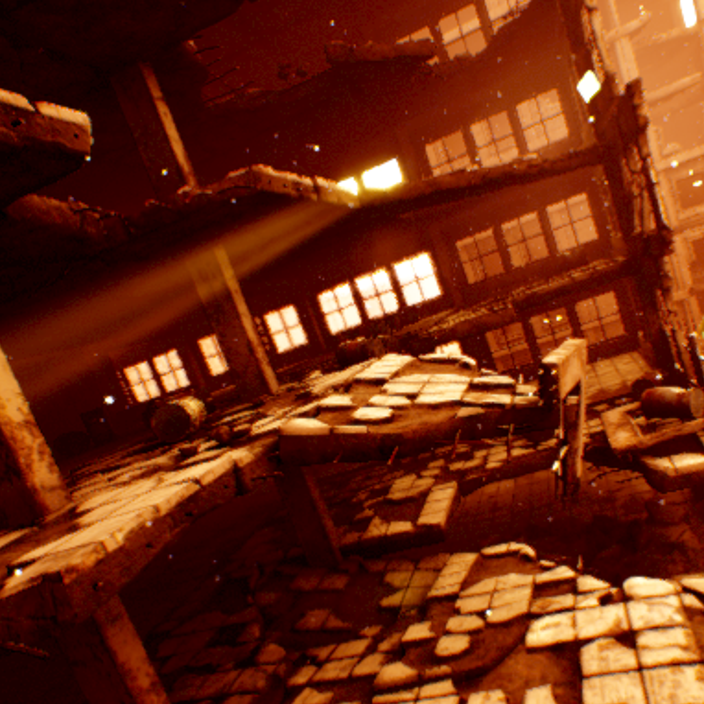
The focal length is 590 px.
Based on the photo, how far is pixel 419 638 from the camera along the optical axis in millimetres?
6996

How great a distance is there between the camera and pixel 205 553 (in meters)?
13.2

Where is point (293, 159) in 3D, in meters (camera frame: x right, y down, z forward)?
(-1.61, -5.47, 18.08)

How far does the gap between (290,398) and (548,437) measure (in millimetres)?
6236

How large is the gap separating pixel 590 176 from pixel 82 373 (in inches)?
614

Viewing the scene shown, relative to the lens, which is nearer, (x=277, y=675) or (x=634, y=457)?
(x=277, y=675)

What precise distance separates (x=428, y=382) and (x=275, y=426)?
216 cm

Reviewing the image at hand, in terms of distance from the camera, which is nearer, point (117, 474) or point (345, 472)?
point (117, 474)

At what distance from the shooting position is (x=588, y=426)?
12.3 metres

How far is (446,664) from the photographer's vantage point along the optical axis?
6.17m

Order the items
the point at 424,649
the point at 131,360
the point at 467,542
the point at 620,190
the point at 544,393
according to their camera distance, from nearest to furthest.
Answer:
the point at 544,393, the point at 424,649, the point at 620,190, the point at 467,542, the point at 131,360

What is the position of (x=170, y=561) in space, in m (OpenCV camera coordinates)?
(-4.20, 4.95, 13.63)

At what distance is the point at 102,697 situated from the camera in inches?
234

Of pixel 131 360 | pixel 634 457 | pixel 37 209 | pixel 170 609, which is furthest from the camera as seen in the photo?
pixel 131 360

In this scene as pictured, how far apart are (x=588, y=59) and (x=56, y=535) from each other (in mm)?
12678

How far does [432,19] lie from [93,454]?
1507 cm

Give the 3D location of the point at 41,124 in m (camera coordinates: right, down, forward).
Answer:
(-2.23, -1.61, 4.68)

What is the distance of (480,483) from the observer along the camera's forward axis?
12074 millimetres

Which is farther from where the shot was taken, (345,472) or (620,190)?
(345,472)

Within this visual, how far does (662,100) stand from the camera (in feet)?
94.5

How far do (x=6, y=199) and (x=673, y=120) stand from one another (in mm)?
40666

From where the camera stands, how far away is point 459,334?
12.0m

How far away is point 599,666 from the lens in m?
5.21
